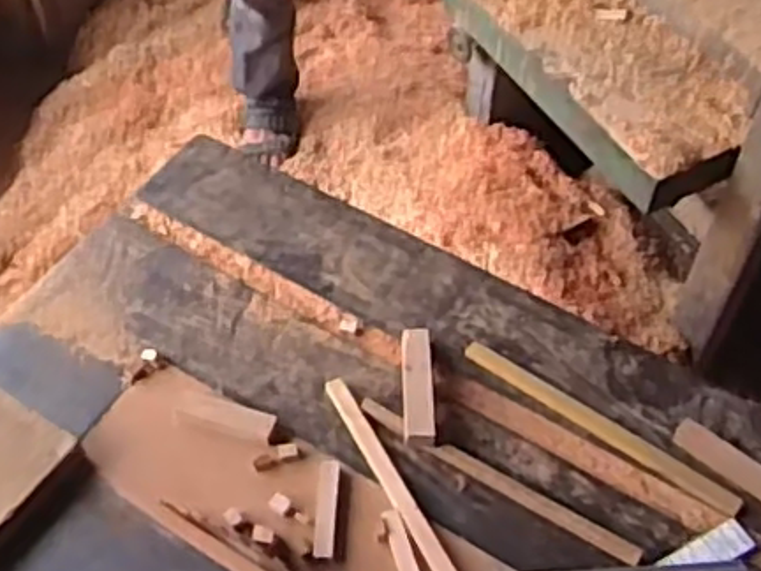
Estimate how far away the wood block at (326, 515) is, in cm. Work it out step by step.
Opposite edges: (330, 458), (322, 561)
Physical span ≈ 8.7 cm
Span in the image = √((330 - 322)² + (561 - 458)²) = 103 px
Focal length ≈ 1020 px
Depth = focal length · physical span / span in the image = 1020 · 8.7 / 103 = 86.2 cm
